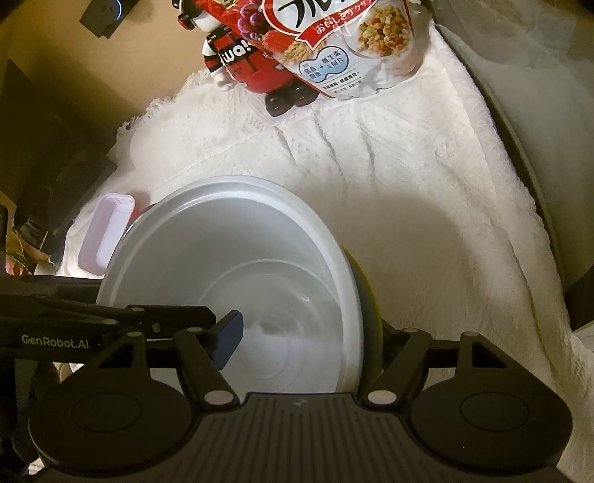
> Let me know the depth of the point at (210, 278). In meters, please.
Around 0.154 metres.
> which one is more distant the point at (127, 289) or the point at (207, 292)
The point at (207, 292) is further away.
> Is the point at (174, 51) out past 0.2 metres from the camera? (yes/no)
Yes
